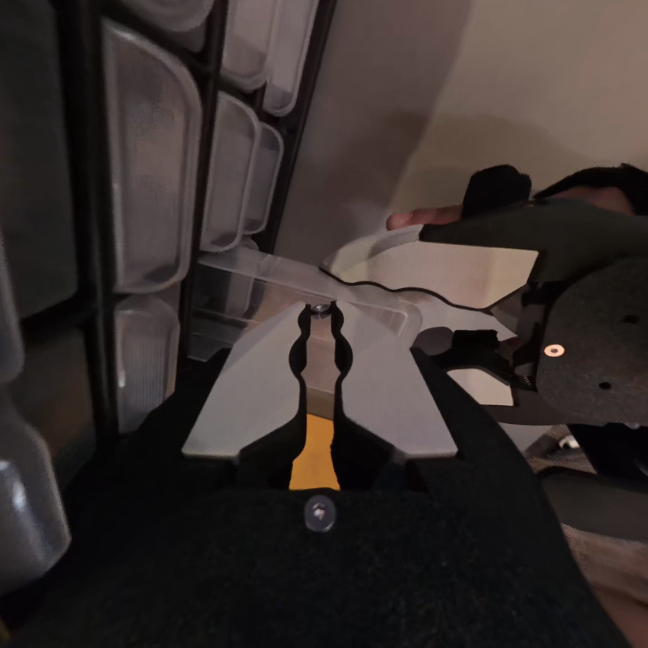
- range the spot at (442,270) to the spot at (537,190) (inches): 5.5
- the spot at (537,190) vs the spot at (1,461) nearer: spot at (1,461)
- further back: the spot at (627,614) or the spot at (273,170): spot at (627,614)
- true distance the spot at (627,614) to the spot at (185,176) (inches): 16.3
- larger camera distance the spot at (62,474) or the spot at (442,270): spot at (442,270)
